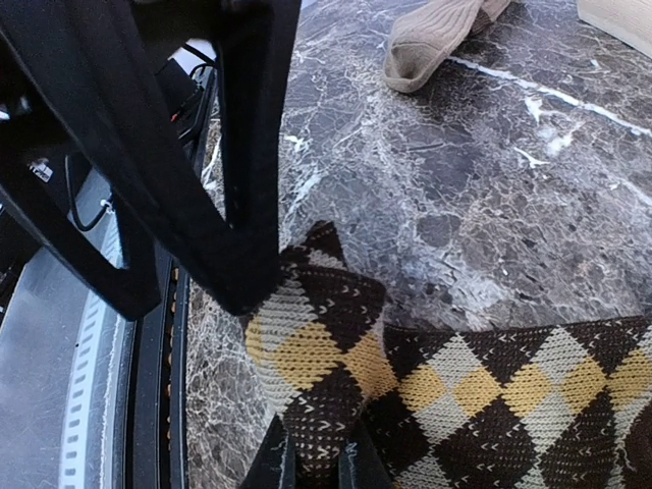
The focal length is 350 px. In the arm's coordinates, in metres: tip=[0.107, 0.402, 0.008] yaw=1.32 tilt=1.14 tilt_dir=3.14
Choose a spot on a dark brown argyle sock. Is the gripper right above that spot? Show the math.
Dark brown argyle sock: pixel (337, 346)
Where the gripper would land: (317, 422)
Gap right in the picture ≈ 0.018 m
Gap up in the picture ≈ 0.014 m
Picture right, in the arm's axes = (cos(yaw), sin(yaw)) = (cos(1.32), sin(1.32)) = (0.248, 0.969)
Picture up, in the arm's axes = (-sin(yaw), cos(yaw)) = (-0.969, 0.248)
Move = gap right * picture right + gap up * picture up = 0.018 * (0.248, 0.969) + 0.014 * (-0.969, 0.248) = (-0.009, 0.021) m
New position = tip + move = (0.107, 0.402) + (-0.009, 0.021) = (0.098, 0.423) m
Length of the move = sqrt((-0.009)^2 + 0.021^2) = 0.023 m
Lined up (within 0.02 m)? 0.023 >= 0.02, so no
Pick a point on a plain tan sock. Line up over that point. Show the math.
Plain tan sock: pixel (433, 36)
Where the gripper would land: (317, 422)
Gap right in the picture ≈ 0.077 m
Gap up in the picture ≈ 0.171 m
Picture right, in the arm's axes = (cos(yaw), sin(yaw)) = (cos(1.32), sin(1.32)) = (0.248, 0.969)
Picture up, in the arm's axes = (-sin(yaw), cos(yaw)) = (-0.969, 0.248)
Move = gap right * picture right + gap up * picture up = 0.077 * (0.248, 0.969) + 0.171 * (-0.969, 0.248) = (-0.147, 0.117) m
New position = tip + move = (0.107, 0.402) + (-0.147, 0.117) = (-0.040, 0.519) m
Length of the move = sqrt((-0.147)^2 + 0.117^2) = 0.188 m
Already lined up (within 0.02 m)? 0.188 >= 0.02, so no
